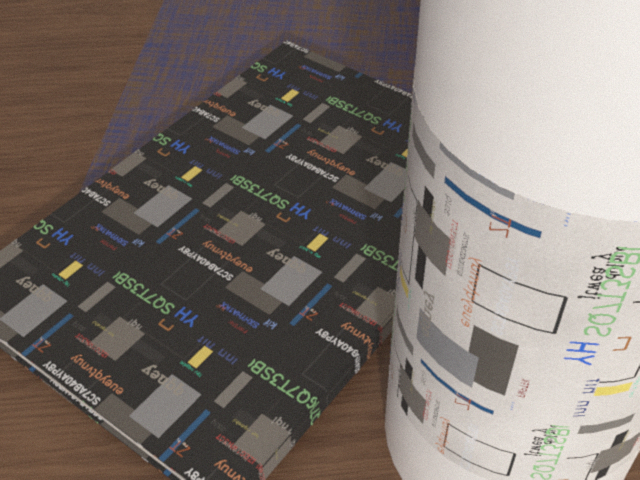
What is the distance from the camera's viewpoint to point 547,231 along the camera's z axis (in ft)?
0.56

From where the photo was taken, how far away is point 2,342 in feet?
1.09

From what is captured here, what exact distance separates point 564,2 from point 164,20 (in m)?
0.39

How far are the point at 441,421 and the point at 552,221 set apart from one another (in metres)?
0.10

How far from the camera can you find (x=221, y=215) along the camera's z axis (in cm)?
36.5

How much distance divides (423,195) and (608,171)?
52mm

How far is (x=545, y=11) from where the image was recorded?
0.14m

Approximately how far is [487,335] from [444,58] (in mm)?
72

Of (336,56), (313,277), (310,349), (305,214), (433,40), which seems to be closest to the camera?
(433,40)

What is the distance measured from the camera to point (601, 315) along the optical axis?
0.605 feet

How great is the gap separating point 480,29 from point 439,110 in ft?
0.09

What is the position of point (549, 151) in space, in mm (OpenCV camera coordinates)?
(44, -17, 157)

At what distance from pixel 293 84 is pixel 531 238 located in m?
0.28

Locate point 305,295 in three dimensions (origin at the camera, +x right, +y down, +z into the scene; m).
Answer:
(-0.006, 0.022, 0.333)

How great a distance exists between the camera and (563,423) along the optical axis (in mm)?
219

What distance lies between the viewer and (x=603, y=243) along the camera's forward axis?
16.8cm

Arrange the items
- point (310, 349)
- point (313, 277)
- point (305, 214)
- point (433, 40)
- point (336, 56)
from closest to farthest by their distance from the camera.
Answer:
point (433, 40) < point (310, 349) < point (313, 277) < point (305, 214) < point (336, 56)

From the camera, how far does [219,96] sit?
1.390 ft

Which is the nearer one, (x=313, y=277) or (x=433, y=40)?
(x=433, y=40)

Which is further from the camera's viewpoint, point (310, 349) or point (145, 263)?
point (145, 263)

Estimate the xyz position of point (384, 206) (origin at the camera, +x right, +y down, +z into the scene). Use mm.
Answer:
(29, -15, 367)

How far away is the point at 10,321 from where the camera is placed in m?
0.33
